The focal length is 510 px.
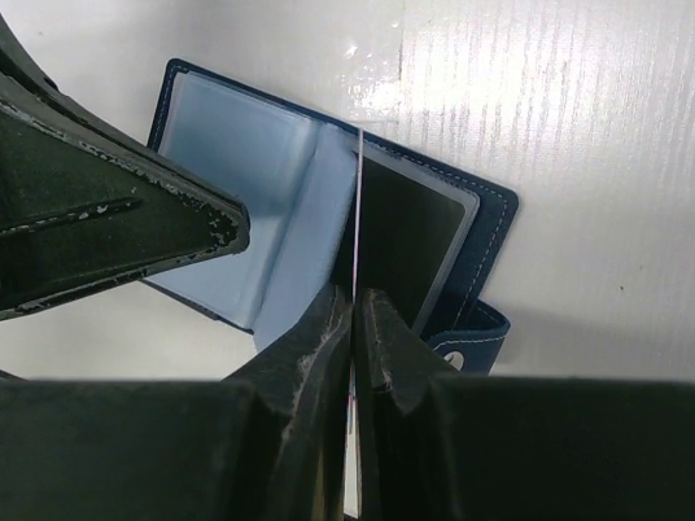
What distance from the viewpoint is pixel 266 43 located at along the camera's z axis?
213mm

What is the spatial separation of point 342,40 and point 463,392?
192 millimetres

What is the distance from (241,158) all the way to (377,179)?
64 millimetres

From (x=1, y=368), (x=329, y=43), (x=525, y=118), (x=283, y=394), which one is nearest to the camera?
(x=283, y=394)

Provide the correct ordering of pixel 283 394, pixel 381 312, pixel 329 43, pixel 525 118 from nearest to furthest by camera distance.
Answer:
pixel 283 394 → pixel 381 312 → pixel 525 118 → pixel 329 43

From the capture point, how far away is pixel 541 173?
175 mm

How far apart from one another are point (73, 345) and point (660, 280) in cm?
29.0

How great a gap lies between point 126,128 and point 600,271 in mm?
224

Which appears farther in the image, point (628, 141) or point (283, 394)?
point (628, 141)

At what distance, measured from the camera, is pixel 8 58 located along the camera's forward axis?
15.0 cm

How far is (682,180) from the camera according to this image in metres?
0.157

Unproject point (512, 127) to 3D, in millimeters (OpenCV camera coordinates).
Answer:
(59, -47, 176)

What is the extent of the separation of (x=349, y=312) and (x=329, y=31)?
0.129m

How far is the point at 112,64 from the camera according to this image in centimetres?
25.0

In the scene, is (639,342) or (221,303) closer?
(639,342)

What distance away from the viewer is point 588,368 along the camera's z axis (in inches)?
6.97

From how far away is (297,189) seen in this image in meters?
0.204

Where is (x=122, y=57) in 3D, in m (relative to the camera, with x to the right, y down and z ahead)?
(-0.111, -0.100, 0.247)

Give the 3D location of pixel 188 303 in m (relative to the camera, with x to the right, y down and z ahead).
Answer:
(-0.076, 0.021, 0.245)

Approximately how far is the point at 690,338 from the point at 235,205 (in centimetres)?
15.6

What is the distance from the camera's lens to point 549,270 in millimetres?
178

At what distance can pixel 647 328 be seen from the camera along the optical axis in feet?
0.550

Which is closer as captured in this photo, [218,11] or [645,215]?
[645,215]
